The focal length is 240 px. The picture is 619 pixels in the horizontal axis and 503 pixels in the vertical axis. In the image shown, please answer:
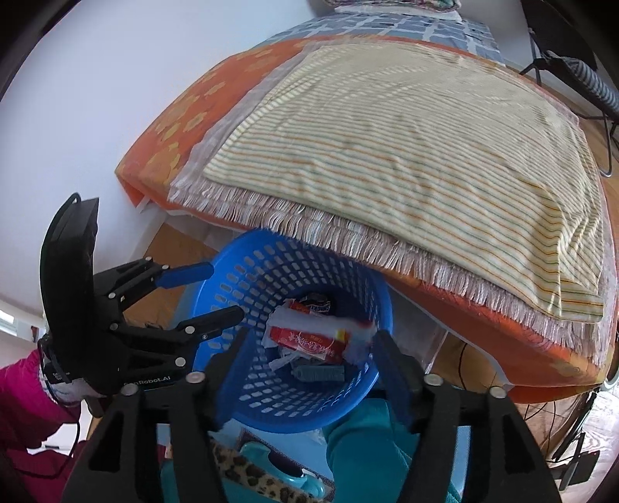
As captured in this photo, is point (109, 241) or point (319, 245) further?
point (109, 241)

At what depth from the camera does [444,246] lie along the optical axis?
0.173 metres

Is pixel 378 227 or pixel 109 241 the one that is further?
pixel 109 241

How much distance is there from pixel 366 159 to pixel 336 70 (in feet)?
0.803

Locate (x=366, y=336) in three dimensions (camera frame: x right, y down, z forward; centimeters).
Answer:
(7.6, 9.2, 31.3)

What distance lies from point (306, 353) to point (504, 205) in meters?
0.375

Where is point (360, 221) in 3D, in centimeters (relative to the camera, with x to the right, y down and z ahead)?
(4.3, -4.2, 20.1)

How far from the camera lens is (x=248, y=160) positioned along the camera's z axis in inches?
10.65

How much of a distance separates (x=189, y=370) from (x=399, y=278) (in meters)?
0.171

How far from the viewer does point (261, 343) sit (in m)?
0.434

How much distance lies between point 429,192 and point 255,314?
0.345 metres

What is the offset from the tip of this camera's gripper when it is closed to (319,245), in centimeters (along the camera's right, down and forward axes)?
(0.7, -5.8, 8.1)

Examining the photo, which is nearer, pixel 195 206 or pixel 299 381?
pixel 195 206

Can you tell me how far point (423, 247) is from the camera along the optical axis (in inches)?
7.03

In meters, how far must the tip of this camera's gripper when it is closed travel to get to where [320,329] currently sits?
0.218

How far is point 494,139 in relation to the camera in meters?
0.193

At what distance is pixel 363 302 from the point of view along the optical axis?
15.59 inches

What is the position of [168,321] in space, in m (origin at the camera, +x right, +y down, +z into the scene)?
(-0.432, 0.156, 0.615)

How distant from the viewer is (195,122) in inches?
15.81

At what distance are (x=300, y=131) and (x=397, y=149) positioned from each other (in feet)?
0.402

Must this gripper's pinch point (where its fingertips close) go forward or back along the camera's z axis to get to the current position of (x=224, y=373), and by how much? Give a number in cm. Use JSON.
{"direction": "back", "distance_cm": 5.1}

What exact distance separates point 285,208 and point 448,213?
154 millimetres

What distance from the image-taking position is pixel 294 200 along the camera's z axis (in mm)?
229

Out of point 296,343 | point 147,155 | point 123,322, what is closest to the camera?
point 123,322

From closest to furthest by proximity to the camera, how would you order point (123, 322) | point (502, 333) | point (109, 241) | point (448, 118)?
1. point (123, 322)
2. point (502, 333)
3. point (448, 118)
4. point (109, 241)

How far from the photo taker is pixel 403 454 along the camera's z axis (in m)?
0.193

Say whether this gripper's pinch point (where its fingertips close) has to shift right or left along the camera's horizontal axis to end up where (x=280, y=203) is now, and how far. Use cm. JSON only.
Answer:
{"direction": "left", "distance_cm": 3.2}
